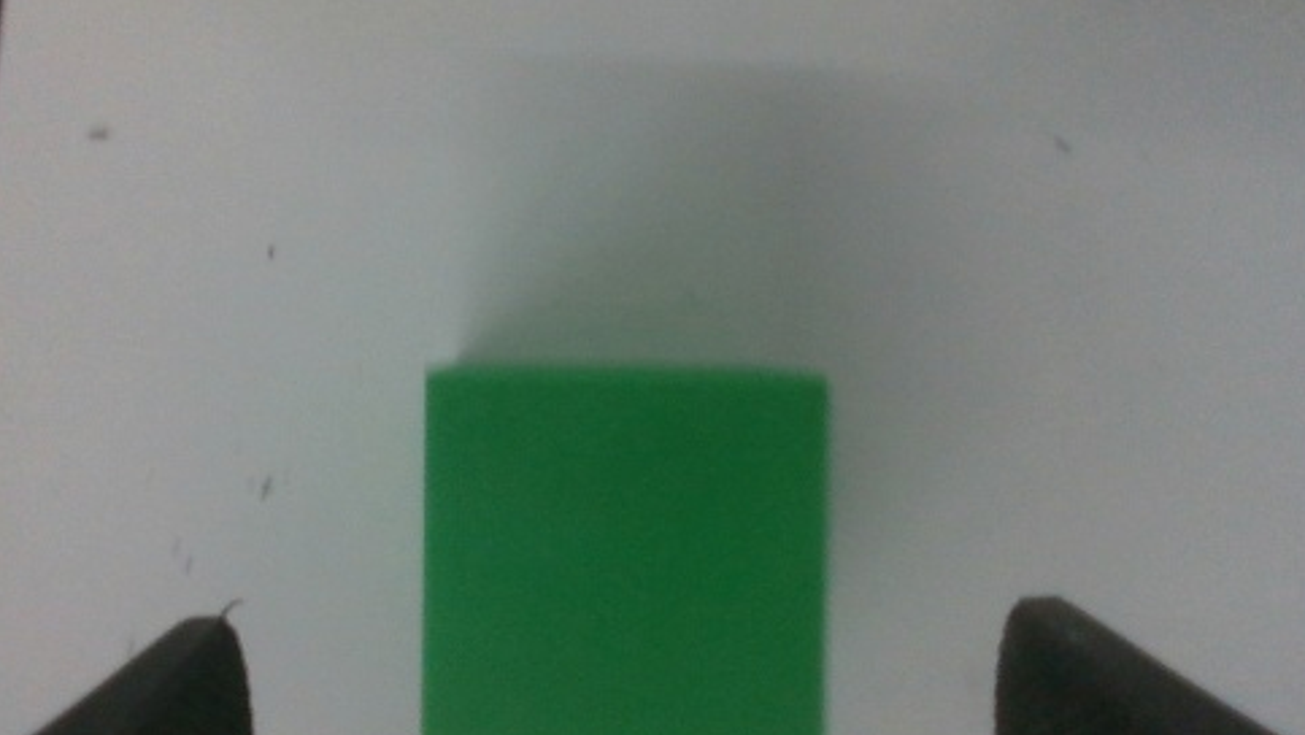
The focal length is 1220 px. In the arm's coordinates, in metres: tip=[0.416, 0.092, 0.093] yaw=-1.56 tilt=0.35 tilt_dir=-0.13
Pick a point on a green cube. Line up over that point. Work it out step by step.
Green cube: at (622, 595)
Where the gripper would land: (608, 620)
Error right in the image ≈ 0.002 m
Error up in the image ≈ 0.003 m
Image right, in the arm's axes = (cos(yaw), sin(yaw)) = (cos(-1.56), sin(-1.56)) = (0.011, -1.000)
Image up, in the arm's axes = (-sin(yaw), cos(yaw)) = (1.000, 0.011)
Move = error right × image right + error up × image up = 0.002 × (0.011, -1.000) + 0.003 × (1.000, 0.011) = (0.003, -0.002) m
Goal = tip + move = (0.416, 0.092) + (0.003, -0.002) = (0.419, 0.090) m
Distance to move = √(0.003² + (-0.002)²) = 0.004 m
Lined up already (within 0.02 m)? 0.004 < 0.02, so yes
